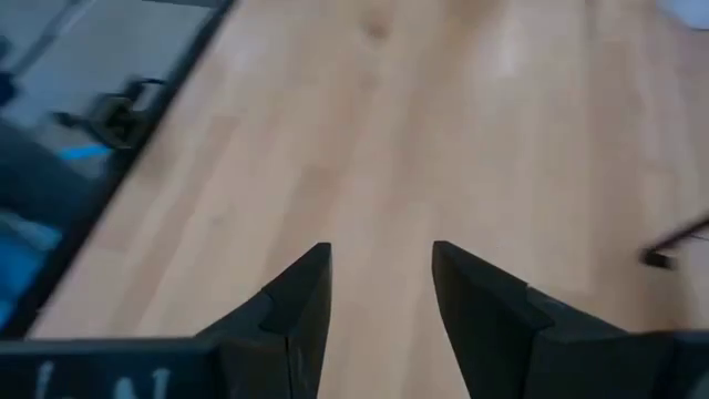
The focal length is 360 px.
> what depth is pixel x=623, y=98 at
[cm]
39.1 cm
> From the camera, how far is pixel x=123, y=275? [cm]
33.8 cm
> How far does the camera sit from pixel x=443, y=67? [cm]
43.2 cm
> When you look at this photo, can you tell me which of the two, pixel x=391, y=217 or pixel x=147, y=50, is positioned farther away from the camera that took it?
pixel x=147, y=50
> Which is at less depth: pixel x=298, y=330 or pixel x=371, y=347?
pixel x=298, y=330
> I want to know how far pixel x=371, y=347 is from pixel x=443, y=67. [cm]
32.6 cm
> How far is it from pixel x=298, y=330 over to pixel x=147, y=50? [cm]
215.6 cm
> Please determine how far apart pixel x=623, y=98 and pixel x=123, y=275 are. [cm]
54.9 cm
